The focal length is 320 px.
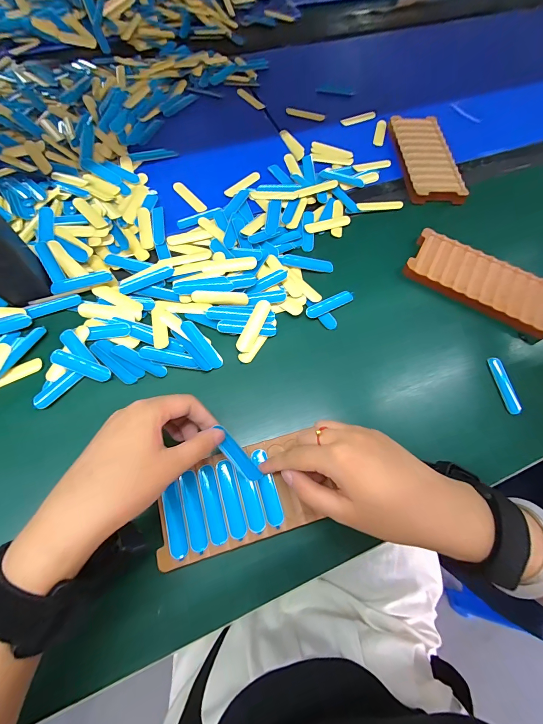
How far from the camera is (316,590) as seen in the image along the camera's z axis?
41.1 centimetres

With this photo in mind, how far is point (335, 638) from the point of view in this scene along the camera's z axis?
35.3 centimetres

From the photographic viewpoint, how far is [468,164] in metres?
0.48

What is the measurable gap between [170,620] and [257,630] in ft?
0.60

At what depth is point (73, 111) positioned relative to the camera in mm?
472

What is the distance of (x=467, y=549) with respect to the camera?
7.78 inches

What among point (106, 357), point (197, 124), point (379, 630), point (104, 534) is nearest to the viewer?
point (104, 534)

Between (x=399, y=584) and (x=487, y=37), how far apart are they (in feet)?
3.73

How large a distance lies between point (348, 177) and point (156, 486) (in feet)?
1.49

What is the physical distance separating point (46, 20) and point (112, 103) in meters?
0.30

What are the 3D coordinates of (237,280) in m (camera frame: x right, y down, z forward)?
(-0.038, -0.092, 0.354)

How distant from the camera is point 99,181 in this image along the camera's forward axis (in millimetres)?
415

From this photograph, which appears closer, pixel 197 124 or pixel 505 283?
pixel 505 283

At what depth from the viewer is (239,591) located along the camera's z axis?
9.93 inches

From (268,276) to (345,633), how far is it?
0.41 metres

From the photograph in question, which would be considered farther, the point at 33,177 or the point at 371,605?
the point at 33,177

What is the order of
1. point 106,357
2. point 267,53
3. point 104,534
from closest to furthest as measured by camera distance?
point 104,534, point 106,357, point 267,53

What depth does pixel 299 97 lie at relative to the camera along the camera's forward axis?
0.53 metres

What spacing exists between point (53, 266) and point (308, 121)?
1.447 ft

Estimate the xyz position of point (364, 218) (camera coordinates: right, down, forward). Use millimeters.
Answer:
(124, -191, 421)

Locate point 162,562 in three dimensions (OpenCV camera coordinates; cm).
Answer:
(-8.5, 15.6, 24.6)

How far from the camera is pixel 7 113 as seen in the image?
448 mm

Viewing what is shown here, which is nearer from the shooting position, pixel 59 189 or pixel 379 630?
pixel 379 630
